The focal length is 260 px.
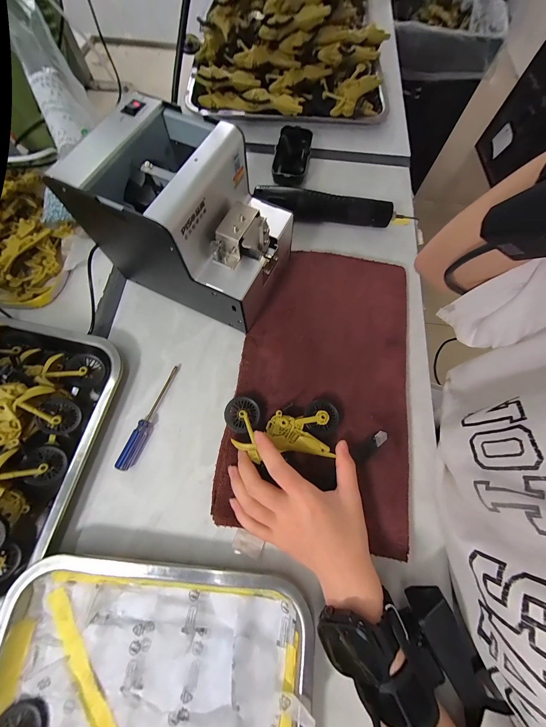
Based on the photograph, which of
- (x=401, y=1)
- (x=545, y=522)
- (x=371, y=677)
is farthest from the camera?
(x=401, y=1)

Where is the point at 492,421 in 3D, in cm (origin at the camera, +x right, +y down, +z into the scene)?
(19.8, 5.2, 23.6)

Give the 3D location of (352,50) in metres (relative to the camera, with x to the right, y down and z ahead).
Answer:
(0.125, -0.494, 0.413)

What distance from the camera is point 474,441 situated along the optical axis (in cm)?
24.5

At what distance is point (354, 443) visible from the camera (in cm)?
28.2

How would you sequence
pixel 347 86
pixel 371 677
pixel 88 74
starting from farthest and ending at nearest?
pixel 88 74 → pixel 347 86 → pixel 371 677

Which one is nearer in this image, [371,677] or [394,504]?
[371,677]

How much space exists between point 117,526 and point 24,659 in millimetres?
113

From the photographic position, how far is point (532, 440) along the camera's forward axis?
192 mm

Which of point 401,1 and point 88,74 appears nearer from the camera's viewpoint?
point 88,74

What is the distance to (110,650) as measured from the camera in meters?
0.222

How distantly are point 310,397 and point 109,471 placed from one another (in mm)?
225

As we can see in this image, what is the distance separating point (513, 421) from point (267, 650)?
0.935ft

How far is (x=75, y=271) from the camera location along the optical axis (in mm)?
343

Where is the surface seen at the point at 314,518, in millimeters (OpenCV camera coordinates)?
(36, 133, 225)

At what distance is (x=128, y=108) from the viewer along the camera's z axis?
0.235m

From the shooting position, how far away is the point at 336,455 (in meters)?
0.265

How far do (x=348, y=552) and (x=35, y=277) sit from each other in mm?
457

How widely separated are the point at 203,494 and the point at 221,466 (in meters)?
0.034

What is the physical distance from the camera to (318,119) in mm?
432

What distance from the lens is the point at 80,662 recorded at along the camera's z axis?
0.726 ft

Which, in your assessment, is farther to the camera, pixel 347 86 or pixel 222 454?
pixel 347 86

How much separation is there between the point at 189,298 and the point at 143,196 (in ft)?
0.372
